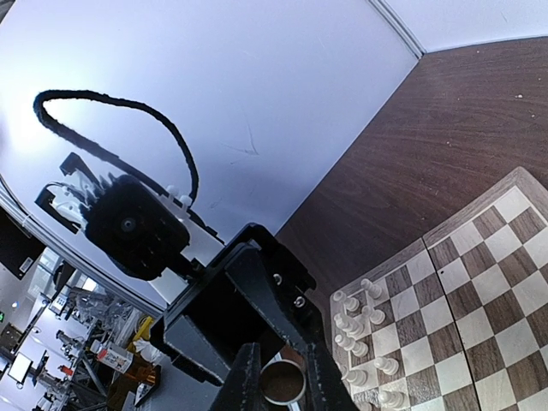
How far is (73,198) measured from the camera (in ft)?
1.054

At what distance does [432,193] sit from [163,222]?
351mm

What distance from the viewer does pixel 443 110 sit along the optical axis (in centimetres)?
44.2

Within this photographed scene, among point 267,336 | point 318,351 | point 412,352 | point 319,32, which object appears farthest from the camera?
point 319,32

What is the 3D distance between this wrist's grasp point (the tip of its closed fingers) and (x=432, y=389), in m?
0.185

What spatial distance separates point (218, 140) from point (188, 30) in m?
0.267

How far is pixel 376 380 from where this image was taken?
23.2 centimetres

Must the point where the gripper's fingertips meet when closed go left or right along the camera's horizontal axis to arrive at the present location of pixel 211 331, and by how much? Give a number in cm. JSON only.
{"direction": "left", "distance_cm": 3.9}

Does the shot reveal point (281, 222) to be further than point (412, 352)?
Yes

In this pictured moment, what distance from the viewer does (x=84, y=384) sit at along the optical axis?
94.01 inches

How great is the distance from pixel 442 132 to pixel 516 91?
0.147 meters

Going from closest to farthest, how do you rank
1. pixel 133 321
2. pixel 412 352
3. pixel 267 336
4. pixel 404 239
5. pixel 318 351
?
pixel 318 351 < pixel 267 336 < pixel 412 352 < pixel 404 239 < pixel 133 321

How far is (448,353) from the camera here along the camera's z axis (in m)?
0.195

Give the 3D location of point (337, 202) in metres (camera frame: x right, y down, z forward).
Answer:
(0.112, -0.002, 0.542)

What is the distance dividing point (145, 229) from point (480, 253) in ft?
0.908

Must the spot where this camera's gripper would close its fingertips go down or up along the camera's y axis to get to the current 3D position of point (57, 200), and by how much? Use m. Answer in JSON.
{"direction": "up", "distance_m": 0.058}

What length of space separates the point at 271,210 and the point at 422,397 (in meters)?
0.557

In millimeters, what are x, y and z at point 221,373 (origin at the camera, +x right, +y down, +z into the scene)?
(-24, 72, 107)

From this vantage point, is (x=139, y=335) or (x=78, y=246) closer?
(x=78, y=246)

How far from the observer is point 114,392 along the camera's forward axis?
211.8 cm

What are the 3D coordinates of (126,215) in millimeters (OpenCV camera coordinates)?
(-68, 5, 118)

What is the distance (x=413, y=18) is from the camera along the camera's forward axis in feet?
1.907

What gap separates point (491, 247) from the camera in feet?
0.728

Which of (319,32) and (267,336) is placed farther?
(319,32)

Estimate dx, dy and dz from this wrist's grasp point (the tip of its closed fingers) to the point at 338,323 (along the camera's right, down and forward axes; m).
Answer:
(0.068, 0.083, 0.219)

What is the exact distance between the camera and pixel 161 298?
0.712 m

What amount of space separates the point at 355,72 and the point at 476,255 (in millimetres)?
578
